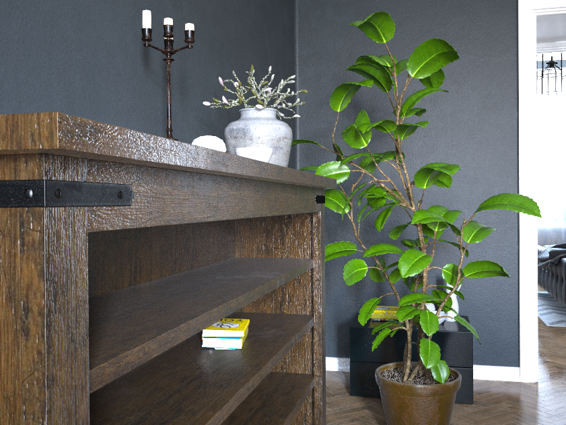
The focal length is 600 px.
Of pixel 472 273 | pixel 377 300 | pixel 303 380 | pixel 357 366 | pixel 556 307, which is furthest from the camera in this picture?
pixel 556 307

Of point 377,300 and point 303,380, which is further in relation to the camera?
point 377,300

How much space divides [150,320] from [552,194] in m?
7.58

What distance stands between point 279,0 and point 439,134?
4.13 feet

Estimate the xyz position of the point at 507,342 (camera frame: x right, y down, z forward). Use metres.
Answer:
(1.35, 0.78, 3.59)

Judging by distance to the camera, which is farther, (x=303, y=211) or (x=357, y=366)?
(x=357, y=366)

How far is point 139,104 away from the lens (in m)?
1.79

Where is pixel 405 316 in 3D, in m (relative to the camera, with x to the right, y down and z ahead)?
(0.52, 0.44, 2.53)

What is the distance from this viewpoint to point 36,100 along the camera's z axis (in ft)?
4.35

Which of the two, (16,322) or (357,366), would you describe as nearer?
(16,322)

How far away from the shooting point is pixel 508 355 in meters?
3.59

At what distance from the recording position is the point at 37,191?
67 cm

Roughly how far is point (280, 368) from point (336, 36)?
88.2 inches

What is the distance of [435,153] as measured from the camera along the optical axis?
3672 millimetres

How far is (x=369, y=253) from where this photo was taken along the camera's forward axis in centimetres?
270

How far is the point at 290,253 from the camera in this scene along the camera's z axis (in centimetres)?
247

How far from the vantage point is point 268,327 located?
7.27 ft

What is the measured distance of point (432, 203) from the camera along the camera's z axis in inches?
145

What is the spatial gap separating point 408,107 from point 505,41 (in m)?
1.35

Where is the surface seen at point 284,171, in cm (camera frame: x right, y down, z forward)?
(0, -11, 159)

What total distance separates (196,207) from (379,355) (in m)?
2.38

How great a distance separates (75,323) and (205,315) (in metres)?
0.53

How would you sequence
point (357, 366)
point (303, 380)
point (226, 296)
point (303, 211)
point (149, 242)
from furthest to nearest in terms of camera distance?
point (357, 366) > point (303, 380) > point (303, 211) > point (149, 242) > point (226, 296)
